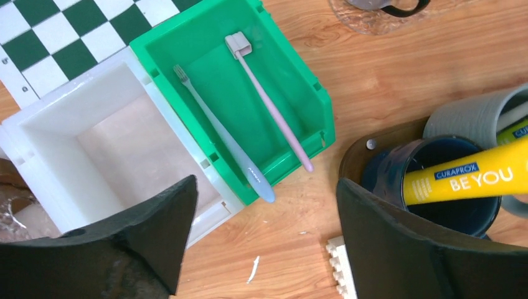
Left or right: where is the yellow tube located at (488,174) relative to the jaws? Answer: Right
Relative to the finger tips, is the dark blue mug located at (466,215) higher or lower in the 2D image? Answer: Lower
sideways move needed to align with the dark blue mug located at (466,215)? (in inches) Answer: 6.9in right
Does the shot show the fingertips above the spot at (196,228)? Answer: Yes
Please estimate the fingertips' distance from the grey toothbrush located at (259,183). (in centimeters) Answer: 10.5cm
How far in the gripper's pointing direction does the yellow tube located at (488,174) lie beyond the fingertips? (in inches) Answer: 1.4in
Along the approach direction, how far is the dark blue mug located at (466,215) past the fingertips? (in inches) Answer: 0.9in
